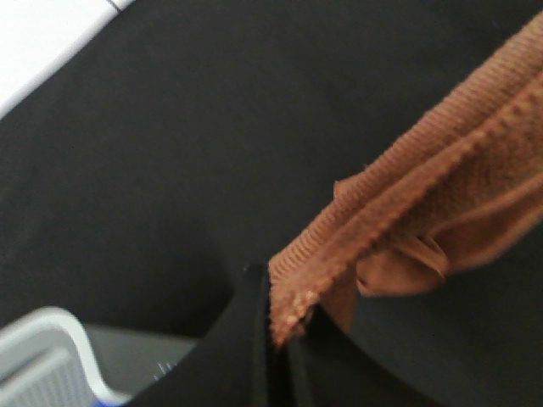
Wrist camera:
Is the distance from the camera to pixel [487, 302] smaller than the distance from the camera to pixel [264, 60]? Yes
Range to pixel [216, 92], in cm? 50.8
Which is nearer to the camera, would you say: pixel [374, 97] or pixel [412, 331]? pixel [412, 331]
How far is pixel [352, 84] from me, looking through this camera, in cm? 44.0
